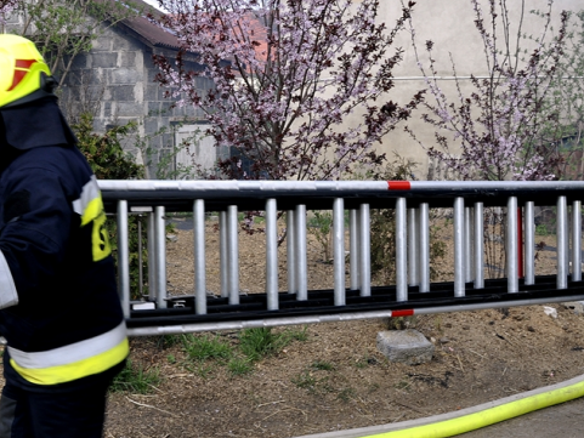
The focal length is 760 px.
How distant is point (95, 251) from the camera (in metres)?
2.64

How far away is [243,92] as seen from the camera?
6.01 metres

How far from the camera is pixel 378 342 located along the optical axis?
19.3 ft

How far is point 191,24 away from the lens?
581 centimetres

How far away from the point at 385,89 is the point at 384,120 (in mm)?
308

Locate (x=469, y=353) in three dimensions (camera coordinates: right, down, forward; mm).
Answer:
(1420, 1081, 6063)

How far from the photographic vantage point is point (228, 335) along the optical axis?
6020 millimetres

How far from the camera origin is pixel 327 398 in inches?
199

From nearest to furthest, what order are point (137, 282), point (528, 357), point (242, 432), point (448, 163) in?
1. point (242, 432)
2. point (137, 282)
3. point (528, 357)
4. point (448, 163)

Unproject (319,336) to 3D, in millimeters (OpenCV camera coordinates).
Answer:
(228, 964, 6172)

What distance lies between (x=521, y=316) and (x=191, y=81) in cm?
374

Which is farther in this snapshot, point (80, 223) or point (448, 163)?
point (448, 163)

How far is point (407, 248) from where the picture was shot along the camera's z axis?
431cm

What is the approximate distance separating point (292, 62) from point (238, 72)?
73 cm

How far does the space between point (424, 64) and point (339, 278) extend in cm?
1230

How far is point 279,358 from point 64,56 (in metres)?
9.42

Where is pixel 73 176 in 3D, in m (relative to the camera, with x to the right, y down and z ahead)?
(-0.73, -0.14, 2.53)

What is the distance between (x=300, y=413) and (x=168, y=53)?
10.8 m

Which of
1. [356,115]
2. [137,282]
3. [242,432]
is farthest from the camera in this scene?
[356,115]

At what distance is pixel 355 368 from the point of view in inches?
218

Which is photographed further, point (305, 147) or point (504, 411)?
point (305, 147)

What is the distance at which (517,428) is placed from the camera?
14.8 feet

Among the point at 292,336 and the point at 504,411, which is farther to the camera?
the point at 292,336
